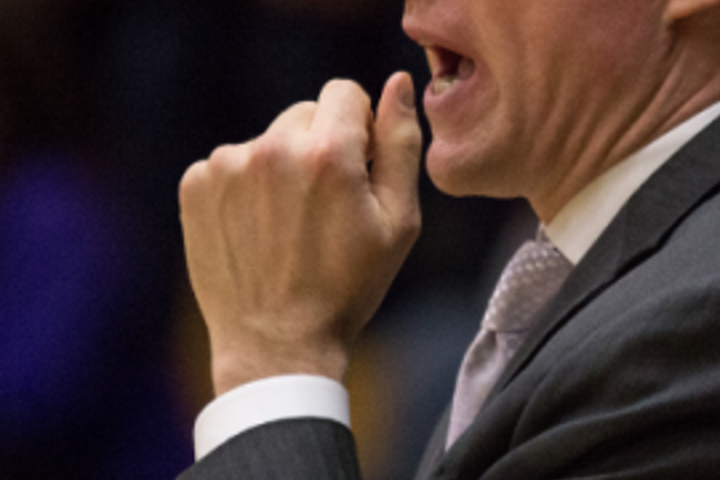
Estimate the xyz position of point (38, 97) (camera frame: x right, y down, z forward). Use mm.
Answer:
(-687, -305, 9569)

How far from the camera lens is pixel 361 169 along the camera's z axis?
370 cm

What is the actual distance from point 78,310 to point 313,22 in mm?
999

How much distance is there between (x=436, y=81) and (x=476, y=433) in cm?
46

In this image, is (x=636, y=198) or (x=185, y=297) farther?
(x=185, y=297)

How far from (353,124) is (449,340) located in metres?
4.92

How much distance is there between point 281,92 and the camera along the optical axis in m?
9.70

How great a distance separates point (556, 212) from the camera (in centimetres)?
388

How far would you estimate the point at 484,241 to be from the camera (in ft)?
29.9

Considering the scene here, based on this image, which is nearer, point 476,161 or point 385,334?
point 476,161

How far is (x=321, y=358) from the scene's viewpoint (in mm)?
3596

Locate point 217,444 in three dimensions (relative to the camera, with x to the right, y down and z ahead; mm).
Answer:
(-112, 160, 3520)

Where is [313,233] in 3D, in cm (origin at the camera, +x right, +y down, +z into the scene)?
(-4, -1, 366)

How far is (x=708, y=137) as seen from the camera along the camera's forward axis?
359 cm

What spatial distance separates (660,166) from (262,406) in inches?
15.5

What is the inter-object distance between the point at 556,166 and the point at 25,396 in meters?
5.28

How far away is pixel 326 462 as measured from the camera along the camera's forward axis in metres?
3.42

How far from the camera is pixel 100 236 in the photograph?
9.26 metres

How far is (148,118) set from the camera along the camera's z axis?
996cm

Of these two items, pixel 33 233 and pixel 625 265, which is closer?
pixel 625 265

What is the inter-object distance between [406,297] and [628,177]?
5739mm
